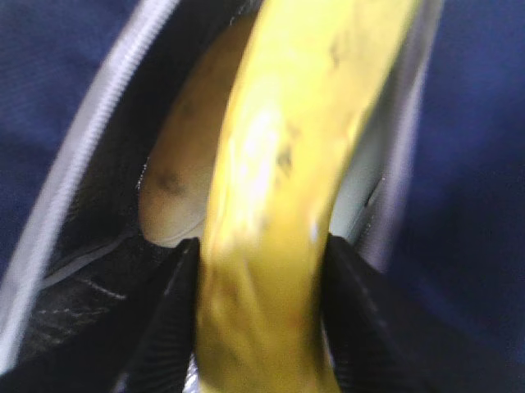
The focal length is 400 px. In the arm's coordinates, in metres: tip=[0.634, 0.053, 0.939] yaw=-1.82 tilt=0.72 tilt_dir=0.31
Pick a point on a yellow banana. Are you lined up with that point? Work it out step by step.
Yellow banana: pixel (279, 197)
Going straight down, the gripper lands at: (260, 265)
Error right in the image ≈ 0.016 m
Error up in the image ≈ 0.017 m
Image right, in the arm's axes = (cos(yaw), sin(yaw)) = (cos(-1.82), sin(-1.82)) = (-0.247, -0.969)
Image up, in the arm's axes = (-sin(yaw), cos(yaw)) = (0.969, -0.247)
Move = error right × image right + error up × image up = 0.016 × (-0.247, -0.969) + 0.017 × (0.969, -0.247) = (0.013, -0.020) m
Goal = tip + move = (0.634, 0.053) + (0.013, -0.020) = (0.647, 0.033) m
Distance to move = √(0.013² + (-0.020)²) = 0.024 m
Lined up (within 0.02 m)? 0.024 ≥ 0.02, so no
